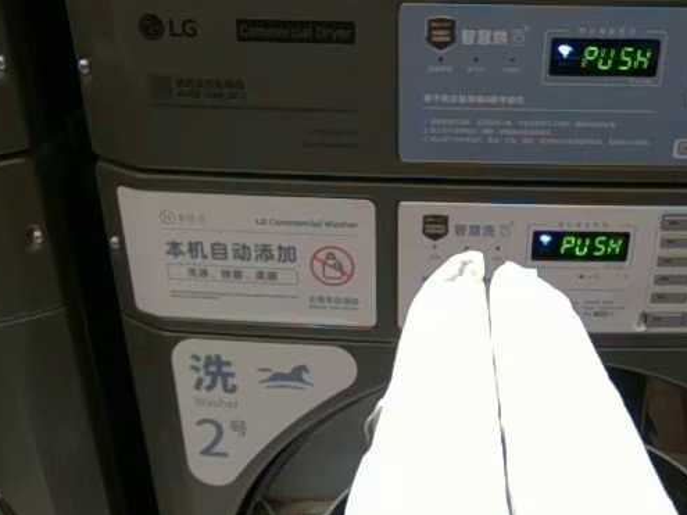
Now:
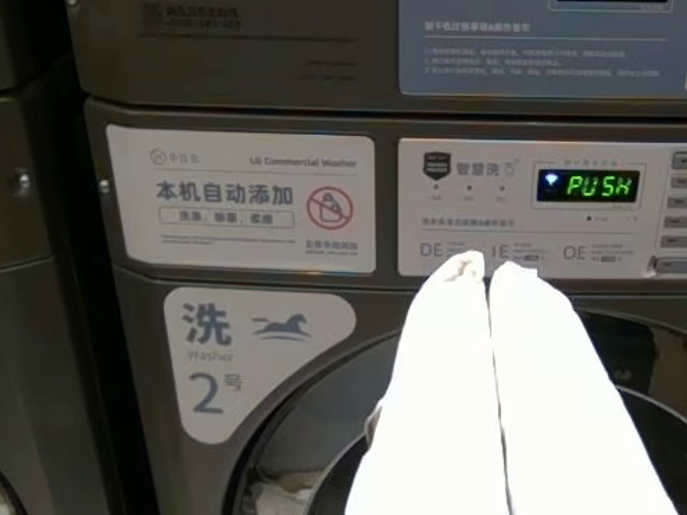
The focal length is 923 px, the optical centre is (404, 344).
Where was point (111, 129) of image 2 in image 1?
[122, 191]
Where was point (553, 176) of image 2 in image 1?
[546, 237]
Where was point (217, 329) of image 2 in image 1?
[223, 378]
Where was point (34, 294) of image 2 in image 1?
[45, 343]
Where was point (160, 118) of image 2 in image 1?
[169, 181]
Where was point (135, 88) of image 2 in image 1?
[145, 153]
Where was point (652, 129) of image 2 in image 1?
[642, 193]
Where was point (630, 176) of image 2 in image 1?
[621, 237]
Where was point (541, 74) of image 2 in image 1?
[535, 142]
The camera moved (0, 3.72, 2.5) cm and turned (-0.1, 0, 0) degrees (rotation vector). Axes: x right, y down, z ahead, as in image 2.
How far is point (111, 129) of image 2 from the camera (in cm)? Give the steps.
Match in image 1: (122, 191)
Lens distortion: small
Corrected for the turn = (122, 191) rotated by (0.1, 0, 0) degrees = (122, 189)
Shift in y = 189 - 129 = 60 px
Pixels from centre = 189 - 344 = -155 px
Depth = (focal length * move down - pixels from centre * move ahead) / shift = (923 * 3.72 - (-155) * 2.5) / 60 = (3433.56 - (-387.5)) / 60 = 3821.06 / 60 = 63.7 cm
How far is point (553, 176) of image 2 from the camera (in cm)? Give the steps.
Match in image 1: (546, 237)
Lens distortion: small
Corrected for the turn = (546, 237) rotated by (0.1, 0, 0) degrees = (546, 235)
Shift in y = 235 - 176 = 59 px
Pixels from centre = 235 - 344 = -109 px
Depth = (focal length * move down - pixels from centre * move ahead) / shift = (923 * 3.72 - (-109) * 2.5) / 59 = (3433.56 - (-272.5)) / 59 = 3706.06 / 59 = 62.8 cm
